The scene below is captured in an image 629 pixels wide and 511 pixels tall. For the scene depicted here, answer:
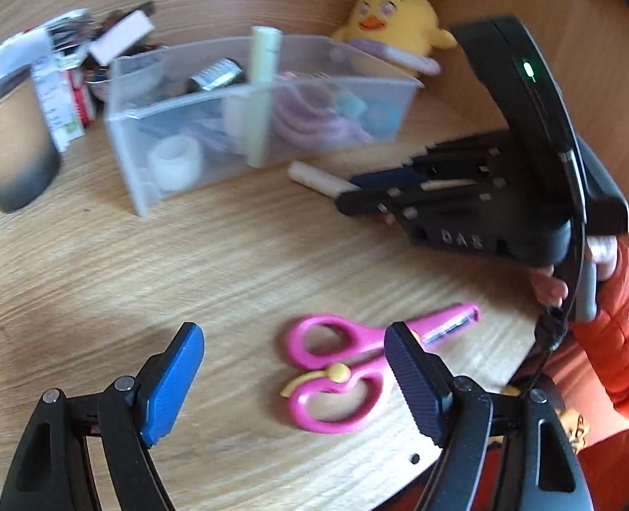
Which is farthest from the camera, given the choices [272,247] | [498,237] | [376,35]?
[376,35]

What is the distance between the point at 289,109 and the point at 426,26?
0.311 m

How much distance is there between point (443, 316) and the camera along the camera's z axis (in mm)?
153

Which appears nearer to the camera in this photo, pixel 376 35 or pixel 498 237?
pixel 498 237

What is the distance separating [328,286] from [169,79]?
0.264m

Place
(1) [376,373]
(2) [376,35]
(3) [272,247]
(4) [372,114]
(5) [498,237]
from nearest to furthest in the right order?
(5) [498,237], (1) [376,373], (3) [272,247], (4) [372,114], (2) [376,35]

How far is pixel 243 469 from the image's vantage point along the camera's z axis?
0.097 m

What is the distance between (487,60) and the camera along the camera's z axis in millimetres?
68

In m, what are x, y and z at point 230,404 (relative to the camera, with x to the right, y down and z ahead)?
(-0.038, 0.070, 0.115)

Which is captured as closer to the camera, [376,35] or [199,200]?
[199,200]

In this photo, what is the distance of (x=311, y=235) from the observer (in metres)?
0.181

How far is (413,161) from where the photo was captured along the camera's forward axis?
17.9 cm

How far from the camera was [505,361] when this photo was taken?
14.7cm

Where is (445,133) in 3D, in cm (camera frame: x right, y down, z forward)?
(17.3, -15.7, 31.7)

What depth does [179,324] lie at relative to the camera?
0.433 ft

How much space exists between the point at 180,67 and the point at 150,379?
0.947 feet

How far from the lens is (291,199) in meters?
0.197

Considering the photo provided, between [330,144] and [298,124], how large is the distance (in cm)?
4.7

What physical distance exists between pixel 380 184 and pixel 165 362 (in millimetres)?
152

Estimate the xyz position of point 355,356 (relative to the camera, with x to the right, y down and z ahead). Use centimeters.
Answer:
(2.1, 5.0, 13.3)

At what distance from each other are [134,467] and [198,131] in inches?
6.57

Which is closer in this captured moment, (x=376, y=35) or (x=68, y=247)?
(x=68, y=247)

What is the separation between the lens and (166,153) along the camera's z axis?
0.483 feet
